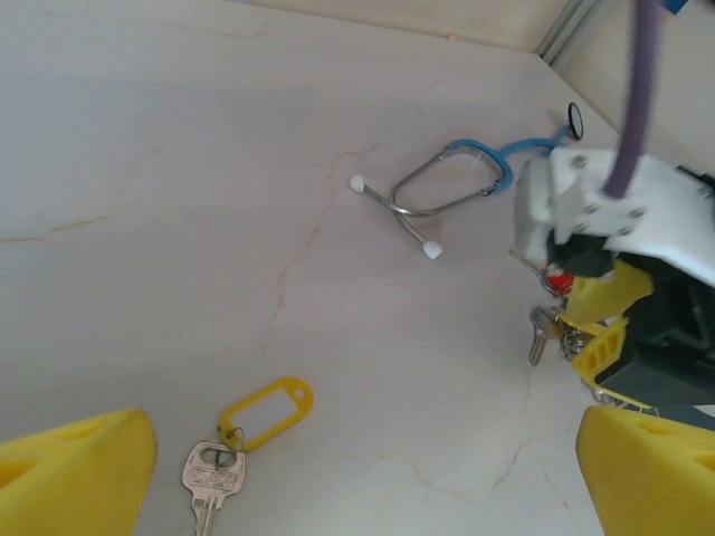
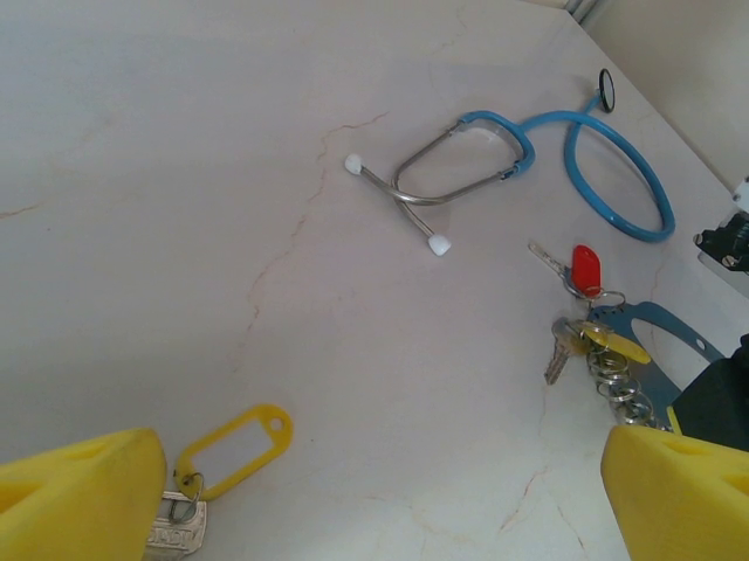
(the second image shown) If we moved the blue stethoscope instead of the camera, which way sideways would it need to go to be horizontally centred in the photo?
Left.

